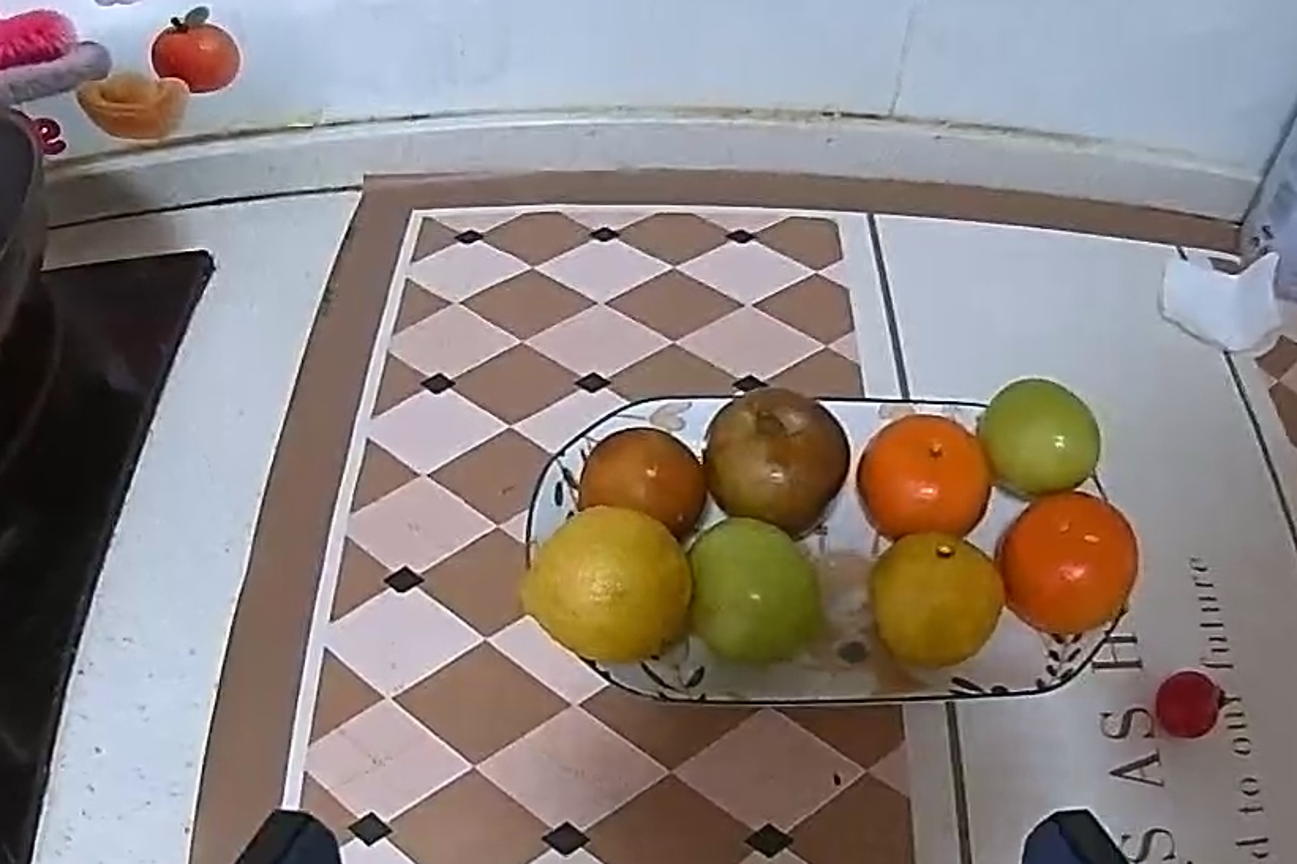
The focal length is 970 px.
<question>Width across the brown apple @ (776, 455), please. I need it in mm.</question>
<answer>The brown apple @ (776, 455) is approximately 62 mm in width.</answer>
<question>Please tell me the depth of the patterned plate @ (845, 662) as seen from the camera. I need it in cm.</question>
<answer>From the lens, the patterned plate @ (845, 662) is about 41.7 cm away.</answer>
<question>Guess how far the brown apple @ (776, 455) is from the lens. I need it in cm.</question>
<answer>Relative to the camera, the brown apple @ (776, 455) sits at a depth of 40.8 cm.</answer>
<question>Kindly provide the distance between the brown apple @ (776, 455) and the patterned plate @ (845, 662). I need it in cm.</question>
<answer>Measured in 3D, the distance from the brown apple @ (776, 455) to the patterned plate @ (845, 662) is 9.5 cm.</answer>
